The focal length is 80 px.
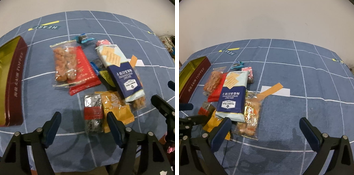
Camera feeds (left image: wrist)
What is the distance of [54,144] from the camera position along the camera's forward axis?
0.120 meters

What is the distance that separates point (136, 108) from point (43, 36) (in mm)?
323

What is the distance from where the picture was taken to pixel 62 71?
138 mm

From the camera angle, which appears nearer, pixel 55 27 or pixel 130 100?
pixel 130 100

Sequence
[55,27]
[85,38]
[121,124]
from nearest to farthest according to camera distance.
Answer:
[121,124]
[85,38]
[55,27]

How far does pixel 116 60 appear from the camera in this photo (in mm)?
141

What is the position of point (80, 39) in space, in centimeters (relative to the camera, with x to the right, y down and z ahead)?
(-1.6, -12.1, 18.2)

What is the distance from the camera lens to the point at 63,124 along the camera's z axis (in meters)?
0.135

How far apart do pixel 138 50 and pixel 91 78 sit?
21.4 cm

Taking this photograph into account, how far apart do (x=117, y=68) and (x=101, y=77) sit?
0.150 feet

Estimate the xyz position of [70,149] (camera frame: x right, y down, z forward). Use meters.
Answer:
(-0.031, 0.114, 0.121)

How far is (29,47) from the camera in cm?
18.9

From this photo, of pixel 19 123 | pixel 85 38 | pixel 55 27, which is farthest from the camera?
pixel 55 27

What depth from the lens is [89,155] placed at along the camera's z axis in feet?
0.392

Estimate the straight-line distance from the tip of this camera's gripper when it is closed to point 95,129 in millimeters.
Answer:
31

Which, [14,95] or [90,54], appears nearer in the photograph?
[14,95]

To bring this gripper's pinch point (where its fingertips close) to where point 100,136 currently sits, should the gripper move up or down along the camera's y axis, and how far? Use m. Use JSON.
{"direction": "down", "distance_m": 0.050}

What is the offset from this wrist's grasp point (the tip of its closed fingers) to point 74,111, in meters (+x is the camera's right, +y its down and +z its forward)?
(-0.018, 0.001, 0.017)

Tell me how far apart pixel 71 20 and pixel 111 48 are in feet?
0.771

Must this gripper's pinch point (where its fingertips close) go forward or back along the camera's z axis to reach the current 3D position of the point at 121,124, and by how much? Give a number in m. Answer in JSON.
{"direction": "back", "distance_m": 0.048}

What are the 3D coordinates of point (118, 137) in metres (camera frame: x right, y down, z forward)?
(0.031, 0.049, 0.068)

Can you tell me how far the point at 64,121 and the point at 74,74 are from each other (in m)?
0.086

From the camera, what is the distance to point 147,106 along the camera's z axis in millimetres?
164

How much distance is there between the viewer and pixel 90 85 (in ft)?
0.520

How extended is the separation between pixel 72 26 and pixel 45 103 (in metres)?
0.263

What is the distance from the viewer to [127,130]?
7.1 cm

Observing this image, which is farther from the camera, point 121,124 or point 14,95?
point 14,95
